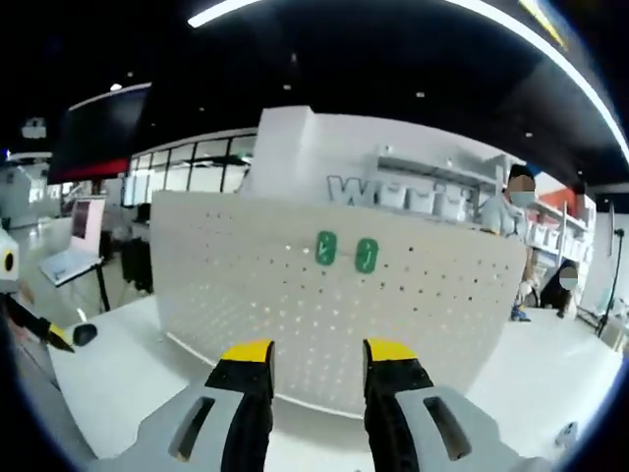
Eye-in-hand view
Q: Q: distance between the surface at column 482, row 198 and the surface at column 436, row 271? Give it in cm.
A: approx. 291.2 centimeters
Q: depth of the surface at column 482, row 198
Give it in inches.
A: approx. 84.7 inches
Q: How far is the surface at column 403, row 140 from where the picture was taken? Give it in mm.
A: approx. 2384 millimeters
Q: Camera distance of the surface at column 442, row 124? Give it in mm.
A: approx. 2083 millimeters
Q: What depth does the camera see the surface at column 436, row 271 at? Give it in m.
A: approx. 0.232 meters
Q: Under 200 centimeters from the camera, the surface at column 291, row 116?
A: nope
